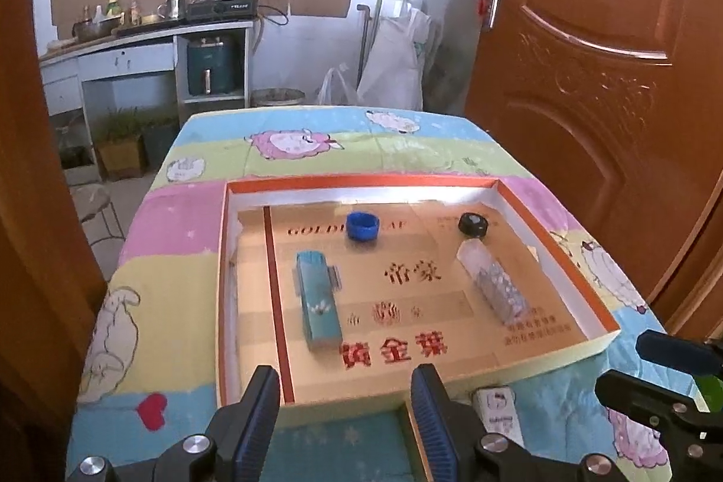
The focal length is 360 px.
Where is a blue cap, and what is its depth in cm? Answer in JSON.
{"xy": [362, 224], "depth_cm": 33.5}
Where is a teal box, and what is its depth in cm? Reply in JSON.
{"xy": [316, 302], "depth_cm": 24.9}
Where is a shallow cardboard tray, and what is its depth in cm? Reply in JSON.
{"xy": [553, 246], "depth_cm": 31.3}
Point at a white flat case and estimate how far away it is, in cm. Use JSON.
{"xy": [499, 413], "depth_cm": 20.5}
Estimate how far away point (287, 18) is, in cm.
157.0
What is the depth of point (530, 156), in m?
0.808
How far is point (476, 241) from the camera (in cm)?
30.3
